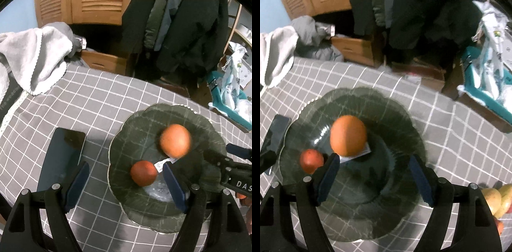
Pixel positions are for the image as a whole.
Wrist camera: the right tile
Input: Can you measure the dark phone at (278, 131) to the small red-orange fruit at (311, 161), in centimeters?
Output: Around 16 centimeters, point to point.
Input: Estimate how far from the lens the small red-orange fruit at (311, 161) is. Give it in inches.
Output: About 6 inches from the camera.
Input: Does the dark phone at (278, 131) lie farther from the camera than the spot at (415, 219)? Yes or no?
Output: yes
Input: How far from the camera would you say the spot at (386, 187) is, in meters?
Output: Roughly 0.17 meters.
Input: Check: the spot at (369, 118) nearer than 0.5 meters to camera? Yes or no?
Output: yes
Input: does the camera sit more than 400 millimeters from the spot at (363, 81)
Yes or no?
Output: no
